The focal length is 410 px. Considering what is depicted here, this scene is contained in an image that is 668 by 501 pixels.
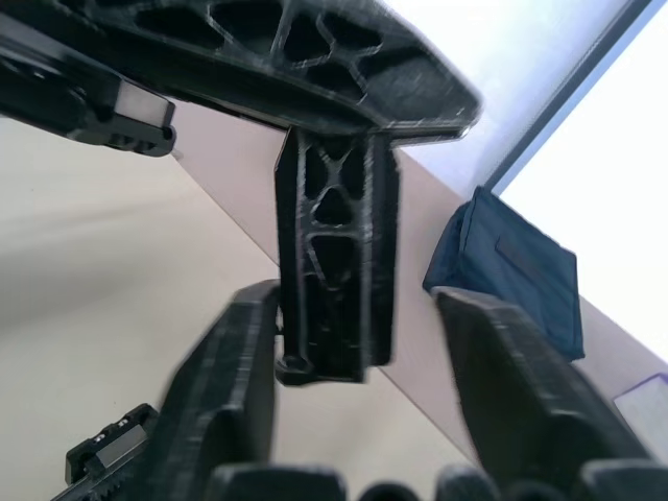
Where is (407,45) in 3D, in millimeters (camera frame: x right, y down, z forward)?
(12, -34, 70)

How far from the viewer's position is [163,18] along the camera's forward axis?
0.064 m

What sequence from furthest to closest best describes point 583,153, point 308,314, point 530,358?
1. point 583,153
2. point 308,314
3. point 530,358

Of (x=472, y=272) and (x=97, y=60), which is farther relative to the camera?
(x=472, y=272)

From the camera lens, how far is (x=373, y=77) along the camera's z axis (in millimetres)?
72

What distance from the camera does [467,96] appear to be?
7.4cm

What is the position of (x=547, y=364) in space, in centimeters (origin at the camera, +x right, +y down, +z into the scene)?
(3.3, 1.9, 6.6)

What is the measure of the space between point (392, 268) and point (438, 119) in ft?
0.104

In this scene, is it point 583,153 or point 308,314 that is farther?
point 583,153

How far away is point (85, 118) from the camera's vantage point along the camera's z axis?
0.086 m

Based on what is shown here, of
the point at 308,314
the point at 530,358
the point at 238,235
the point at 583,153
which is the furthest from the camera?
the point at 583,153

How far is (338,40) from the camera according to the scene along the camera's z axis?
6.9 cm

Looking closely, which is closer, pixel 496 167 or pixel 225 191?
pixel 225 191

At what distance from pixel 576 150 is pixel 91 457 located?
2.596 ft

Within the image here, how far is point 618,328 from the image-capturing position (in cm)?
53.8

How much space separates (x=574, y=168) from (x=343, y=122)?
2.527 ft

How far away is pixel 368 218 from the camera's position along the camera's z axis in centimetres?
8.3

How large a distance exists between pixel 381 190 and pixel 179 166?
1.229ft

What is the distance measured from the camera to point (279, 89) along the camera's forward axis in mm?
71

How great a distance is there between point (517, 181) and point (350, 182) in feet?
2.526

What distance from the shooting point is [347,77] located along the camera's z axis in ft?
0.233

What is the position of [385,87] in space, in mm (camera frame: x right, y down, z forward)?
(8, -28, 73)
